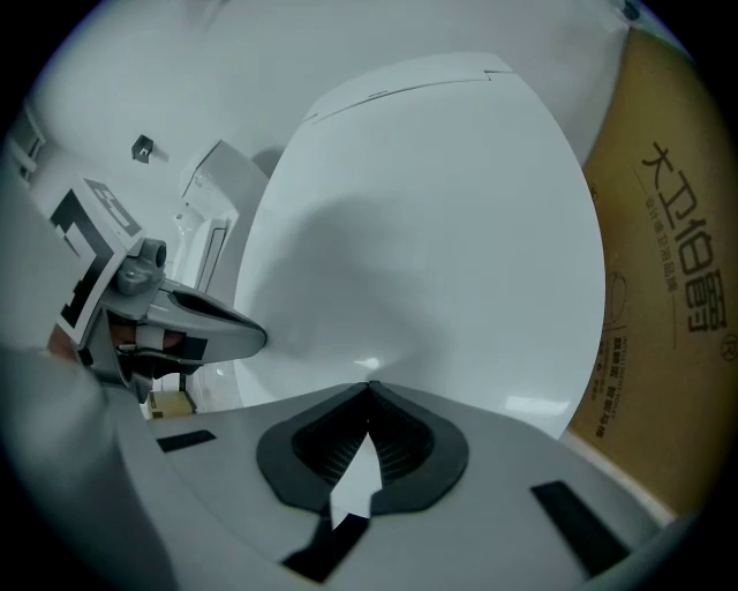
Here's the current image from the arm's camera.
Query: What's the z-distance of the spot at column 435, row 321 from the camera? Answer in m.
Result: Approximately 0.110 meters.
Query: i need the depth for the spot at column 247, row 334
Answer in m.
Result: I'd say 0.126 meters.
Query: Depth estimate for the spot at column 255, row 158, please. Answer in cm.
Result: It's roughly 63.8 centimeters from the lens.
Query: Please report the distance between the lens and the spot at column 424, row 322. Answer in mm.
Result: It's about 112 millimeters away.
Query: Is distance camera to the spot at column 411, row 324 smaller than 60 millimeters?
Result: no
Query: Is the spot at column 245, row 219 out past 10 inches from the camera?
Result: yes
